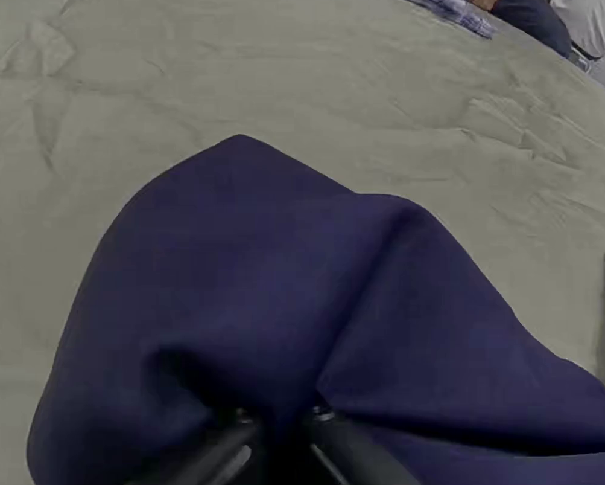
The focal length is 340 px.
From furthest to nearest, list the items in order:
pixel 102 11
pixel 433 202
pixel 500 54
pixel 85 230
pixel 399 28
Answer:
1. pixel 500 54
2. pixel 399 28
3. pixel 102 11
4. pixel 433 202
5. pixel 85 230

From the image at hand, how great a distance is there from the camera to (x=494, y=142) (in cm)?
21.8

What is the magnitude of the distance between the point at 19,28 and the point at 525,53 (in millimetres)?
698

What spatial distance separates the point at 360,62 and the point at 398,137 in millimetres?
89

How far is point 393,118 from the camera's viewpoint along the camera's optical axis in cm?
19.8

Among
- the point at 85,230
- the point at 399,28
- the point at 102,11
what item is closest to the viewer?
the point at 85,230

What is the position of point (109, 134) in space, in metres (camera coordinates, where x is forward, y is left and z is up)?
(0.140, 0.090, 0.052)

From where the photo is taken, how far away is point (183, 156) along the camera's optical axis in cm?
13.5

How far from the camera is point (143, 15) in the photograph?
0.732ft

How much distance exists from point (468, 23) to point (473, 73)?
21.9 centimetres

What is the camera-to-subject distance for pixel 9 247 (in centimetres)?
9.9

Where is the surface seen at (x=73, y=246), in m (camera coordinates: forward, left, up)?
(0.107, 0.083, -0.001)

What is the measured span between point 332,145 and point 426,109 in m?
0.096

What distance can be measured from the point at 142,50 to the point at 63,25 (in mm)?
104

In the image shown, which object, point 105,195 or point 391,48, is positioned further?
point 391,48

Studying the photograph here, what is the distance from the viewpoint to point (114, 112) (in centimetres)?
15.0

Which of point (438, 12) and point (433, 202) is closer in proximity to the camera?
point (433, 202)

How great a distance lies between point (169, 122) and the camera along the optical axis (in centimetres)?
15.2

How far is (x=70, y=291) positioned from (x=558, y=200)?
11.34 inches

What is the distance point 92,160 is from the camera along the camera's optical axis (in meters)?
0.130

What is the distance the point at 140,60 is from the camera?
18.1cm

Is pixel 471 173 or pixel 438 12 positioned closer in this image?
pixel 471 173

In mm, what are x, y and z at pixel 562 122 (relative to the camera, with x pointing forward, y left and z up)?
(304, -296, 136)
